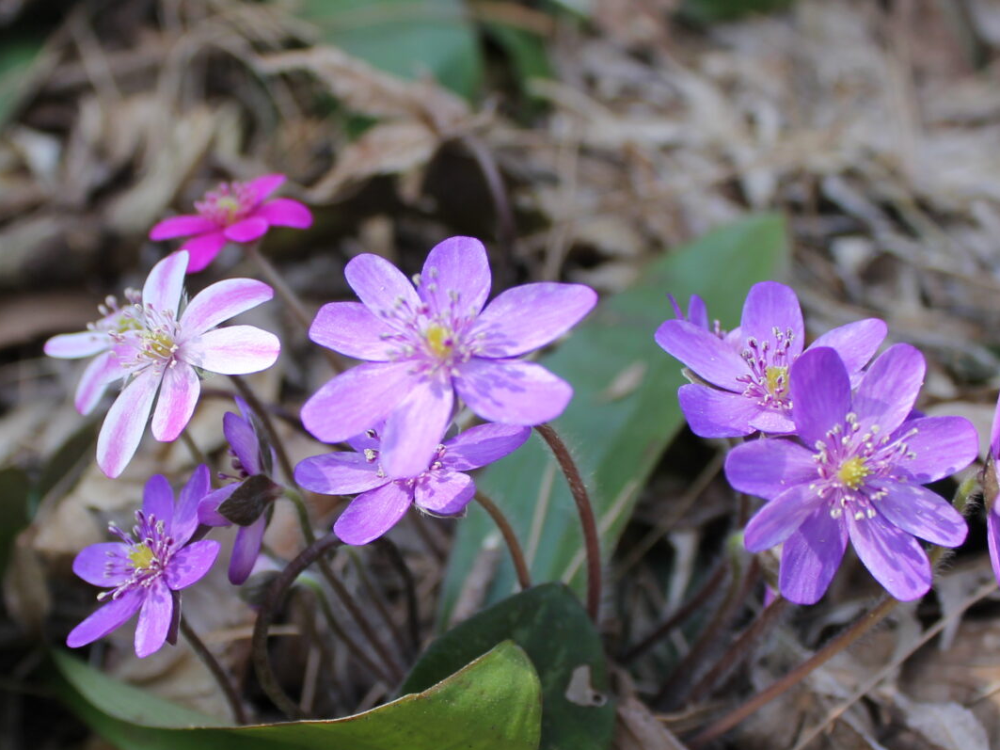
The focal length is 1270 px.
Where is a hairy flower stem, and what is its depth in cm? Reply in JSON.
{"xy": [795, 671], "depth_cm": 11.7}
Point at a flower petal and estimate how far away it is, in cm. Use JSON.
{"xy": [357, 399], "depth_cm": 9.9}
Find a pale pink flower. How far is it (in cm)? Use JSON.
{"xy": [163, 355], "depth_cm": 11.3}
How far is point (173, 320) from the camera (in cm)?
11.2
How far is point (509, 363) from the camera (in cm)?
10.0
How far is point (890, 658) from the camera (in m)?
0.136
